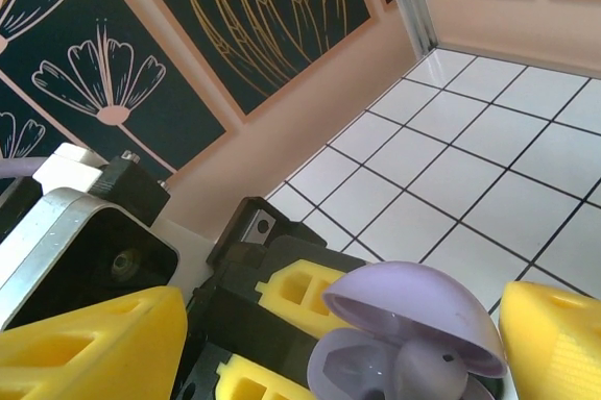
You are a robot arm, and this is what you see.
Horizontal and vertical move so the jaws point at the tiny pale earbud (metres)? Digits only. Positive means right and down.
0.022, 0.020
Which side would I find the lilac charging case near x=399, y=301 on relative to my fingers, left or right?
right
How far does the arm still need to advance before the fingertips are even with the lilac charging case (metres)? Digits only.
0.005
